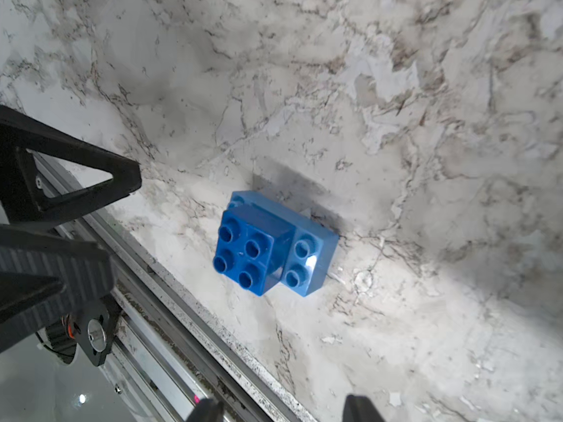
point (302, 128) depth value = 18.7 cm
point (352, 102) z-depth = 17.1 cm
point (525, 368) depth = 13.7 cm
greater camera distance (point (369, 163), point (124, 241)) = point (124, 241)
